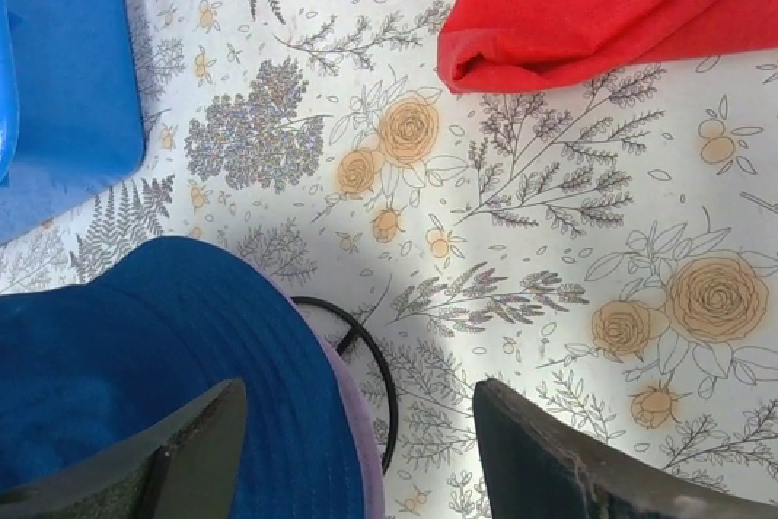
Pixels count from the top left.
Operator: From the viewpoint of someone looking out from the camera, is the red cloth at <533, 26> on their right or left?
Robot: right
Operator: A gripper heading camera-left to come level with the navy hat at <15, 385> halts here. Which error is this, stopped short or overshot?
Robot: stopped short
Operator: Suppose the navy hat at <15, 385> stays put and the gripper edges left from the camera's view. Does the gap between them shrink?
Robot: yes
